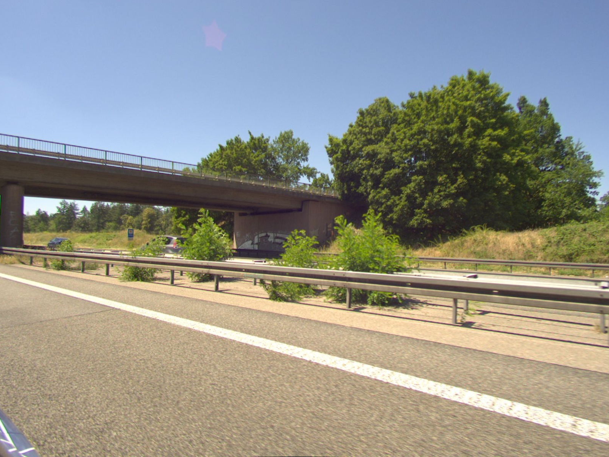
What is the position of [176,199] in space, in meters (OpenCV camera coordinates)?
(-13.08, -2.86, 38.36)

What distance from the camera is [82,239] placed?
74.1 meters

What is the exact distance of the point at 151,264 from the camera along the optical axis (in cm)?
1110

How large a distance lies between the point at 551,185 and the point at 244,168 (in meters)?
36.6

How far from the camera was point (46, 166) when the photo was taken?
23203mm

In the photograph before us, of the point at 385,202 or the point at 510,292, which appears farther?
the point at 385,202

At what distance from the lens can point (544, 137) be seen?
4221cm

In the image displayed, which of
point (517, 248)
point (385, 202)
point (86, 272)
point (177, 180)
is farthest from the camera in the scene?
point (385, 202)

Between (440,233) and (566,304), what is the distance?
3494 cm

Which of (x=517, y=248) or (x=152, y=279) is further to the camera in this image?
(x=517, y=248)

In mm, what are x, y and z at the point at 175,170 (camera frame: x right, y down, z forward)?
(-10073, -4418, 29498)

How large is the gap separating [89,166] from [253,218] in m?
22.8

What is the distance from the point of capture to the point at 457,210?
114ft

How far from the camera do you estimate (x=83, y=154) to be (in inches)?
976

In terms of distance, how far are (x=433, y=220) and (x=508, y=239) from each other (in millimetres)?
5582

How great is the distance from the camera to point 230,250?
12.7 meters

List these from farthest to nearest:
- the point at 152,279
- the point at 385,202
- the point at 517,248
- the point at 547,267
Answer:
the point at 385,202 > the point at 517,248 > the point at 547,267 > the point at 152,279

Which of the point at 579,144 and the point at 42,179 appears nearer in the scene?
the point at 42,179

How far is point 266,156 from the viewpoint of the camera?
56.3 meters

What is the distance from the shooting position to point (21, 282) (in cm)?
1194

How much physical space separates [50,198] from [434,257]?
31.1 meters

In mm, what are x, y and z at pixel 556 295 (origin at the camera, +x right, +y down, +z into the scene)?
(3387, 877, 5171)

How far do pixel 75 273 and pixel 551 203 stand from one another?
45312 mm
